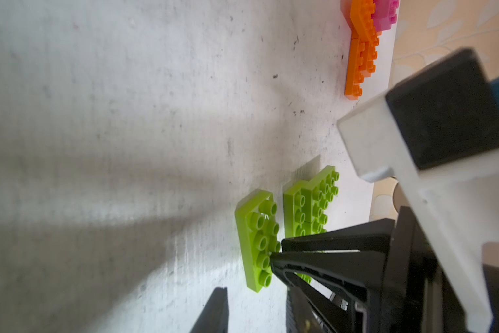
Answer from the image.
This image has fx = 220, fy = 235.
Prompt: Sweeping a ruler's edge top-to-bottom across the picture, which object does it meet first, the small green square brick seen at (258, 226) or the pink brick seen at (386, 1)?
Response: the pink brick

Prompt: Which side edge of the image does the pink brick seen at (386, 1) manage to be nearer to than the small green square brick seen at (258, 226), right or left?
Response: right

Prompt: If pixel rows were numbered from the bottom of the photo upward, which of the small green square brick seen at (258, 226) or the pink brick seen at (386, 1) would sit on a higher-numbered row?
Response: the pink brick

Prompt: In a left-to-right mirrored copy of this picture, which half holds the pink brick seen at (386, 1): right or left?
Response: left

